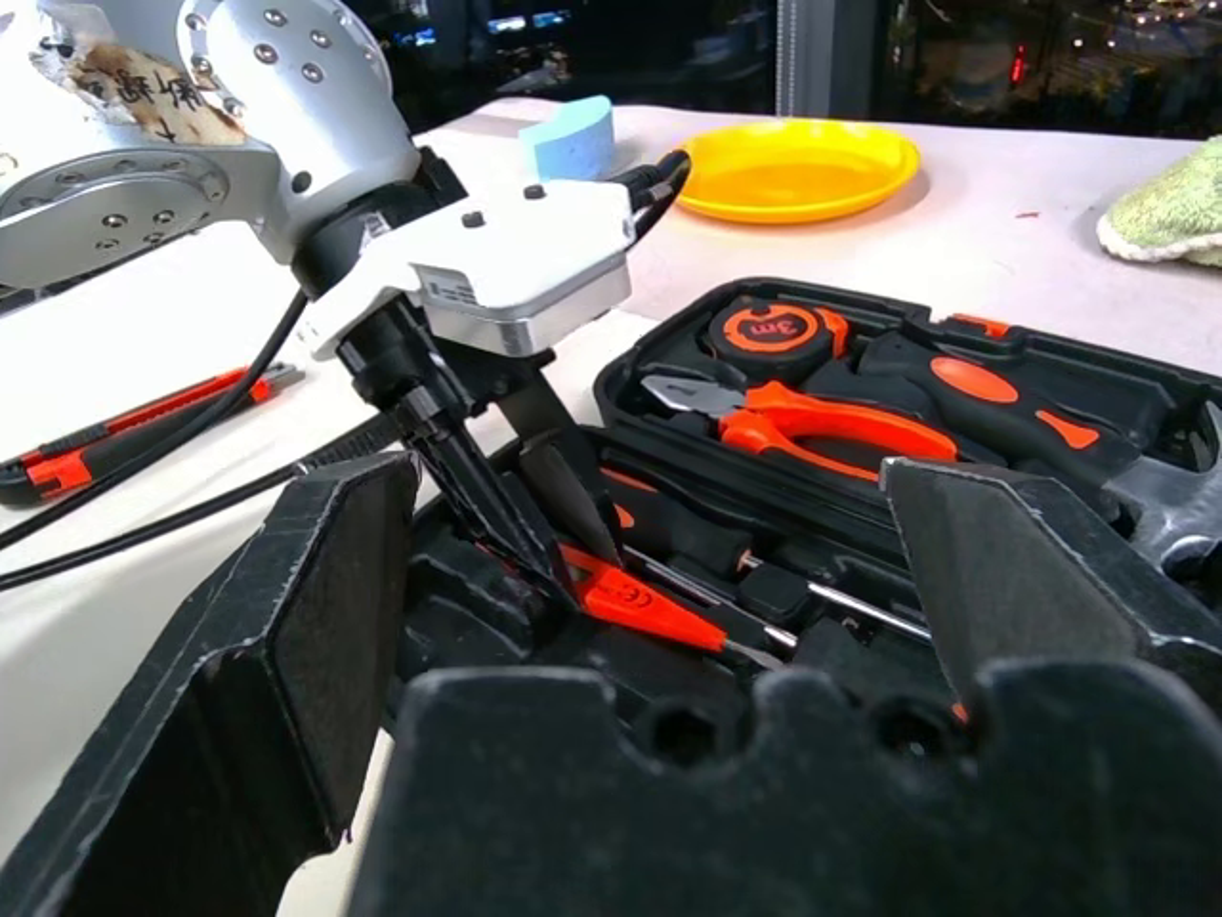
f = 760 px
> How wide does the hand have to open to take the tester, in cm? Just the number.
1.5
> What depth does the camera see the tester at, in cm? Just the number.
23.7
> Let me know the length of the tester. Use cm. Just the number.
5.2
> Measure the tape measure to the orange-and-black utility knife, straight line. Use cm. Just the number.
31.2
